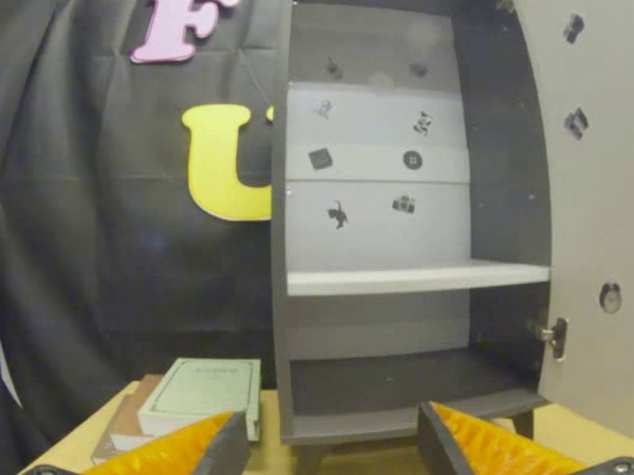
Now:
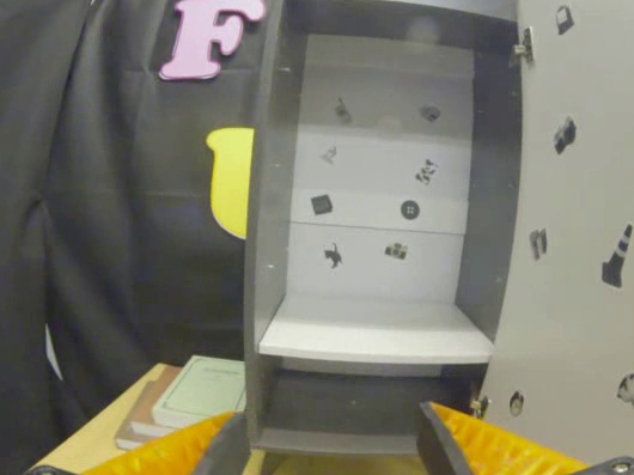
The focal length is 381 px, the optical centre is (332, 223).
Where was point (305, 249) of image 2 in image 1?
[306, 209]
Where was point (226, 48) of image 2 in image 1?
[202, 31]
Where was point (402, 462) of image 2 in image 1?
hidden
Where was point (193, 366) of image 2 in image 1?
[180, 368]
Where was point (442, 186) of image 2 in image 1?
[439, 135]
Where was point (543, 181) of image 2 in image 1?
[563, 74]
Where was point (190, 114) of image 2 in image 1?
[163, 96]
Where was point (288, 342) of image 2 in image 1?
[324, 281]
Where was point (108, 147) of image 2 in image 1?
[73, 131]
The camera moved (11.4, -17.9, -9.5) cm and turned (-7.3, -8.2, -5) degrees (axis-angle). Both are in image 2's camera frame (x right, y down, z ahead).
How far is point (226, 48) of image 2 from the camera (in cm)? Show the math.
Same point in image 1: (202, 31)
Lens distortion: too large to triangulate
Estimated depth ≈ 94.6 cm
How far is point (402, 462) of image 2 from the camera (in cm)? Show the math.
Same point in image 1: hidden, so can't triangulate
Estimated depth ≈ 63.8 cm
